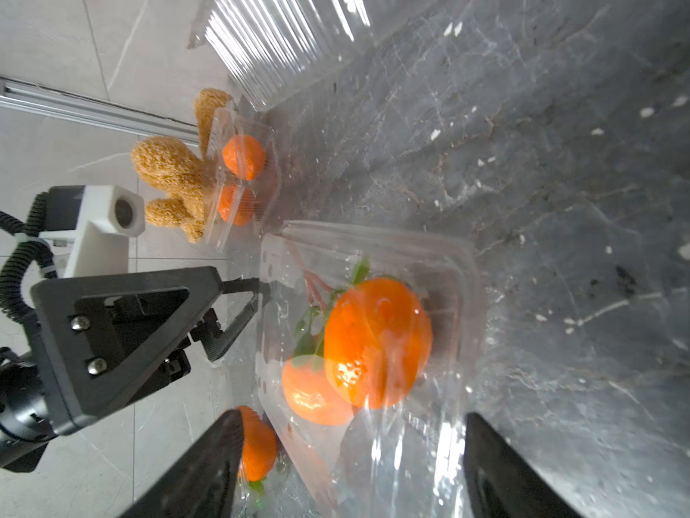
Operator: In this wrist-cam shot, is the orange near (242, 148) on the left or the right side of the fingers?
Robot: From the hand's current position, the orange near (242, 148) is to the left.
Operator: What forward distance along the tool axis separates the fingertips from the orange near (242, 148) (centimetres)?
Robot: Looking down the gripper's axis, the fingertips are behind the orange near (242, 148) by 33.4 centimetres.
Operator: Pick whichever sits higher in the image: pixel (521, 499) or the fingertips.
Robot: The fingertips are higher in the image.
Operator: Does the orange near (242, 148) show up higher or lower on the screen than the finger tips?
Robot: In the picture, the orange near (242, 148) appears higher than the finger tips.
